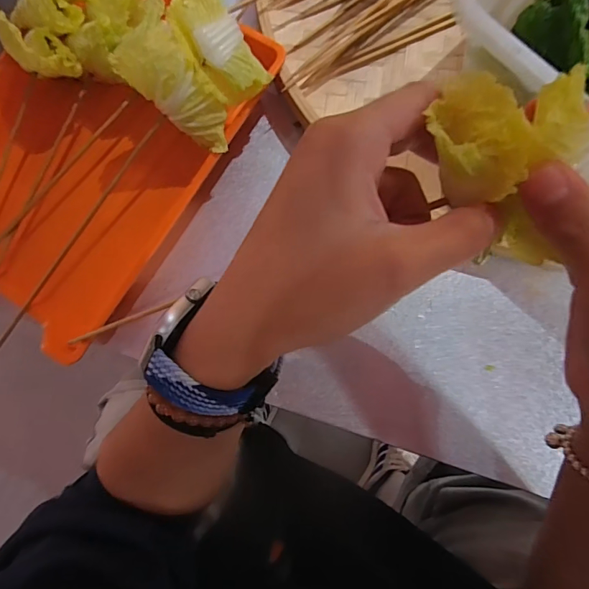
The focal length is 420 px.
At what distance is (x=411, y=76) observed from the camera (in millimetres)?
362

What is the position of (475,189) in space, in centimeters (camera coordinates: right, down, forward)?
(6.7, -3.9, 16.6)

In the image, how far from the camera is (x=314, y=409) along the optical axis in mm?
323

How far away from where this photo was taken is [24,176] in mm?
366

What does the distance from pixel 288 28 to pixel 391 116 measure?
0.278 metres

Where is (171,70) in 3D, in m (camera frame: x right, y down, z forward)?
(-0.080, -0.144, 0.278)

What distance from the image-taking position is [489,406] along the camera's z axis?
0.317m

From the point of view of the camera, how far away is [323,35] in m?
0.374

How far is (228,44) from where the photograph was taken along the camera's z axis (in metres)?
0.300

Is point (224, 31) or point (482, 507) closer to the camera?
point (224, 31)

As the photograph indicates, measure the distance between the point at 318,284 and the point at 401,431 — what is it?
213 mm

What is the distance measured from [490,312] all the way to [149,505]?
268mm

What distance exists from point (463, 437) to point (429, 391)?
0.040 m

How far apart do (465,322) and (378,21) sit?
0.262 meters

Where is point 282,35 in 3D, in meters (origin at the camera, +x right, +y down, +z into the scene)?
(-0.011, -0.221, 0.376)

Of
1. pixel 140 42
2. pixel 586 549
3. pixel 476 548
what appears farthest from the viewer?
pixel 476 548

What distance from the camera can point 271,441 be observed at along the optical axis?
18.13 inches

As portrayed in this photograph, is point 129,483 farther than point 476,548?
No

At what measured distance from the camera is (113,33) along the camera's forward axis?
12.51 inches

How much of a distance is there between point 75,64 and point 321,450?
0.734 meters

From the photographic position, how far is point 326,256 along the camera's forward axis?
5.81 inches

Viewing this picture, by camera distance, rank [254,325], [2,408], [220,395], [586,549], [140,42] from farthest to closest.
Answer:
[2,408], [140,42], [586,549], [220,395], [254,325]

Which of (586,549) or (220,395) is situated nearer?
(220,395)
